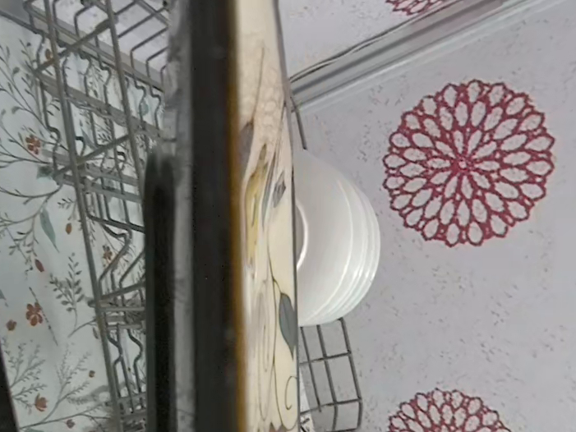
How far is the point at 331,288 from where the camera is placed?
551 mm

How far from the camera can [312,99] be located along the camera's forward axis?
897 mm

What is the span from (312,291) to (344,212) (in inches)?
3.09

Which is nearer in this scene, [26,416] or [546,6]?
[26,416]

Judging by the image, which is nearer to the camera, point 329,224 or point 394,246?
point 329,224

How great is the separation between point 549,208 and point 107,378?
0.614m

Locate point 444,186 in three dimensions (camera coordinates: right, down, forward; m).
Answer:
(0.208, -0.032, 0.834)

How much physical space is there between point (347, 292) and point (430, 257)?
0.281 metres

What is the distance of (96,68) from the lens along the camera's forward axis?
1.753ft

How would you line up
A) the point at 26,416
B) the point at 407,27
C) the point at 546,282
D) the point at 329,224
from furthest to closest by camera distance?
the point at 407,27, the point at 546,282, the point at 329,224, the point at 26,416

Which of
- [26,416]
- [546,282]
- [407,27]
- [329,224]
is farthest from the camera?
[407,27]

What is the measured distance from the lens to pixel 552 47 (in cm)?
80.3

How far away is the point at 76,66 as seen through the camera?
506 millimetres

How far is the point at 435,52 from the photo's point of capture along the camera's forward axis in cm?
84.7

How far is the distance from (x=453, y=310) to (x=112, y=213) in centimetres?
52.2

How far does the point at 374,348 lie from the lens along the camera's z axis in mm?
848

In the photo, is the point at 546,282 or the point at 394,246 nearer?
the point at 546,282

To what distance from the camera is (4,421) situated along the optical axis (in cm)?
27.5

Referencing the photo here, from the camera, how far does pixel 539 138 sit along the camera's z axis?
2.624 feet

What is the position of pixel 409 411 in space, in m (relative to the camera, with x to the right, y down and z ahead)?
(0.170, 0.273, 0.824)

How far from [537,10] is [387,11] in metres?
0.193

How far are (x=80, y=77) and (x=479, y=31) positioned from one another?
0.555 m

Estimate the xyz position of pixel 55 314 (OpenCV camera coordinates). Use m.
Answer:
(-0.178, 0.070, 0.391)
